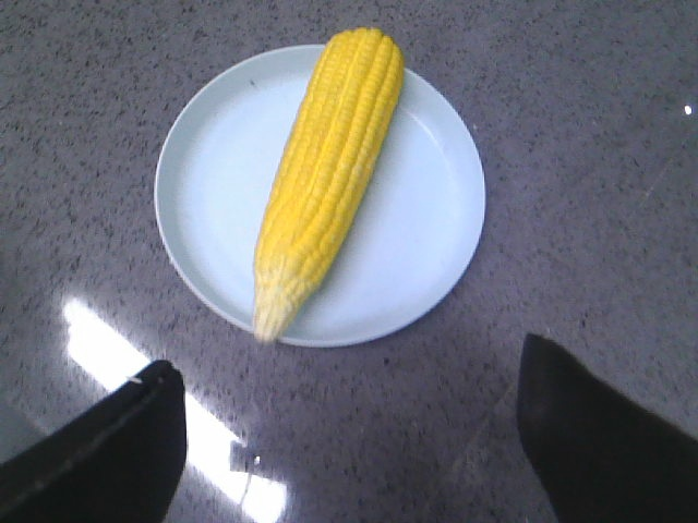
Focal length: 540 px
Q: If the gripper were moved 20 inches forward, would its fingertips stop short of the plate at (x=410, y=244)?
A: no
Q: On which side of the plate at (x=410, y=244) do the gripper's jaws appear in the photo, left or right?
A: left
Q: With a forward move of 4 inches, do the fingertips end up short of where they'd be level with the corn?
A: yes
